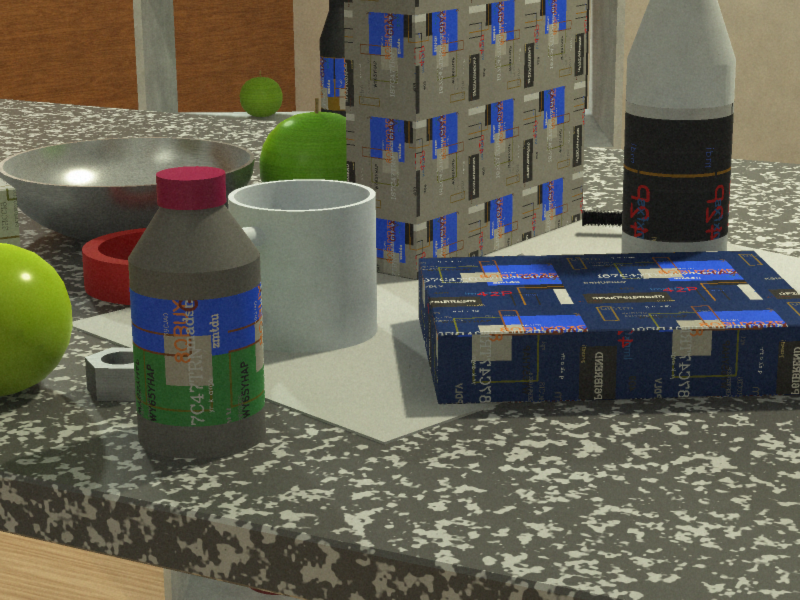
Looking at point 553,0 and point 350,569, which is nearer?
point 350,569

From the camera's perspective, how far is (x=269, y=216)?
84.0 centimetres

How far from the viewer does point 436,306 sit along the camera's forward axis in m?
0.812

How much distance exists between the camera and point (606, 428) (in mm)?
750

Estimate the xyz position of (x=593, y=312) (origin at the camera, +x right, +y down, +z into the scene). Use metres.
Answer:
(0.094, 0.006, 0.800)

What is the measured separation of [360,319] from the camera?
86.8 centimetres

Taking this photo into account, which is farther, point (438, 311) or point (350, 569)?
point (438, 311)

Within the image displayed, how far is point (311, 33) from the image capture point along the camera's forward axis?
510.6 cm

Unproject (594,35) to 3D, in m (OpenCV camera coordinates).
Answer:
(0.294, -0.400, 2.480)

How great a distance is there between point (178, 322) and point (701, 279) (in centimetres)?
29.6

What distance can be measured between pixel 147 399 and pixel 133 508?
0.061m

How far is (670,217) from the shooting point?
909mm

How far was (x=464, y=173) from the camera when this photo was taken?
1013 mm

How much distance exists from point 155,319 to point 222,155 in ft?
1.561

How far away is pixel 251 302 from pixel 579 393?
17.0cm

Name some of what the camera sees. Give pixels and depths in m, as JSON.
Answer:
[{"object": "nut", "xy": [111, 375], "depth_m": 0.787}, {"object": "mug", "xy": [312, 261], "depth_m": 0.845}]

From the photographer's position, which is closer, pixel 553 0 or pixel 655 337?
pixel 655 337

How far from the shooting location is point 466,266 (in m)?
0.885
